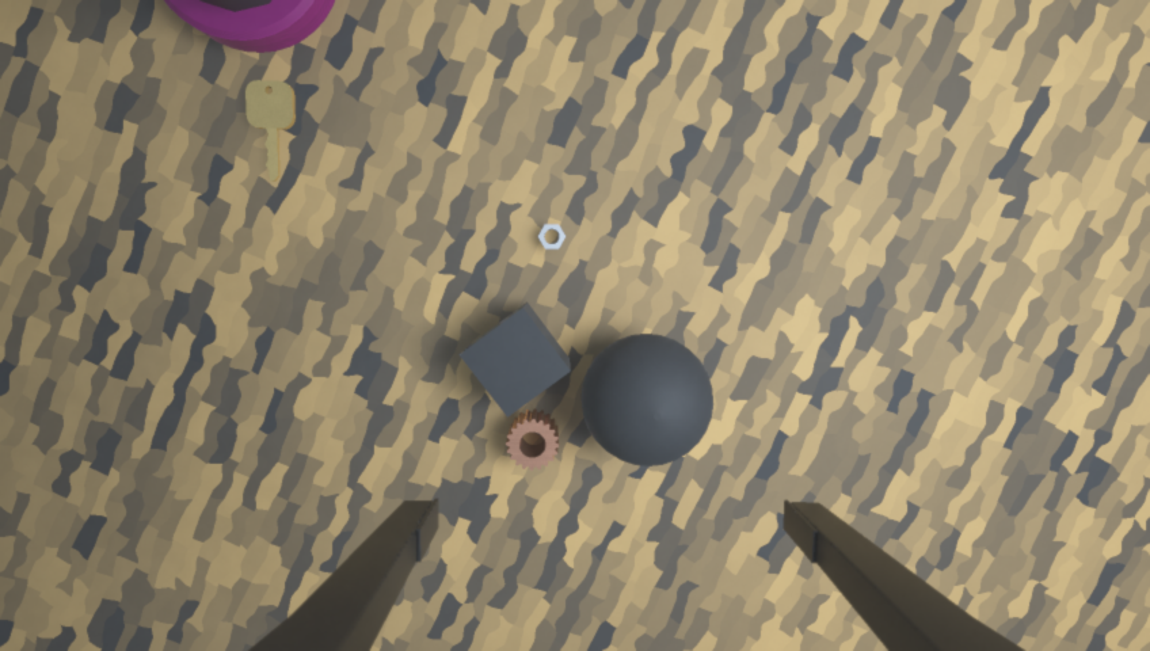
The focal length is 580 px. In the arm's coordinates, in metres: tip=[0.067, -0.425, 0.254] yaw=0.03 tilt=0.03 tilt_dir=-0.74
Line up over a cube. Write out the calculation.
Cube: pixel (517, 360)
Going straight down, the gripper lands at: (580, 366)
Gap right in the image ≈ -0.033 m
Gap up in the image ≈ 0.011 m
Image right, in the arm's axes = (cos(yaw), sin(yaw)) = (cos(0.03), sin(0.03)) = (1.000, 0.030)
Image up, in the arm's axes = (-sin(yaw), cos(yaw)) = (-0.030, 1.000)
Move = gap right * image right + gap up * image up = -0.033 * (1.000, 0.030) + 0.011 * (-0.030, 1.000) = (-0.033, 0.010) m
Target = tip + move = (0.067, -0.425) + (-0.033, 0.010) = (0.034, -0.415) m
Distance to move = sqrt((-0.033)^2 + 0.010^2) = 0.034 m
Lined up to begin with (within 0.02 m)? 0.034 >= 0.02, so no
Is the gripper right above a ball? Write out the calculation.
Ball: pixel (647, 399)
Going straight down, the gripper lands at: (580, 366)
Gap right in the image ≈ 0.028 m
Gap up in the image ≈ -0.003 m
Image right, in the arm's axes = (cos(yaw), sin(yaw)) = (cos(0.03), sin(0.03)) = (1.000, 0.030)
Image up, in the arm's axes = (-sin(yaw), cos(yaw)) = (-0.030, 1.000)
Move = gap right * image right + gap up * image up = 0.028 * (1.000, 0.030) + (-0.003) * (-0.030, 1.000) = (0.028, -0.002) m
Target = tip + move = (0.067, -0.425) + (0.028, -0.002) = (0.095, -0.427) m
Distance to move = sqrt(0.028^2 + (-0.002)^2) = 0.028 m
Lined up (within 0.02 m)? 0.028 >= 0.02, so no
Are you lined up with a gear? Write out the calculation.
Gear: pixel (533, 450)
Going straight down, the gripper lands at: (580, 366)
Gap right in the image ≈ -0.026 m
Gap up in the image ≈ -0.045 m
Image right, in the arm's axes = (cos(yaw), sin(yaw)) = (cos(0.03), sin(0.03)) = (1.000, 0.030)
Image up, in the arm's axes = (-sin(yaw), cos(yaw)) = (-0.030, 1.000)
Move = gap right * image right + gap up * image up = -0.026 * (1.000, 0.030) + (-0.045) * (-0.030, 1.000) = (-0.025, -0.046) m
Target = tip + move = (0.067, -0.425) + (-0.025, -0.046) = (0.042, -0.471) m
Distance to move = sqrt((-0.025)^2 + (-0.046)^2) = 0.052 m
Lined up (within 0.02 m)? 0.052 >= 0.02, so no
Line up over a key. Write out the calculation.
Key: pixel (270, 115)
Going straight down, the gripper lands at: (580, 366)
Gap right in the image ≈ -0.164 m
Gap up in the image ≈ 0.134 m
Image right, in the arm's axes = (cos(yaw), sin(yaw)) = (cos(0.03), sin(0.03)) = (1.000, 0.030)
Image up, in the arm's axes = (-sin(yaw), cos(yaw)) = (-0.030, 1.000)
Move = gap right * image right + gap up * image up = -0.164 * (1.000, 0.030) + 0.134 * (-0.030, 1.000) = (-0.168, 0.129) m
Target = tip + move = (0.067, -0.425) + (-0.168, 0.129) = (-0.101, -0.296) m
Distance to move = sqrt((-0.168)^2 + 0.129^2) = 0.212 m
Lined up to begin with (within 0.02 m)? 0.212 >= 0.02, so no
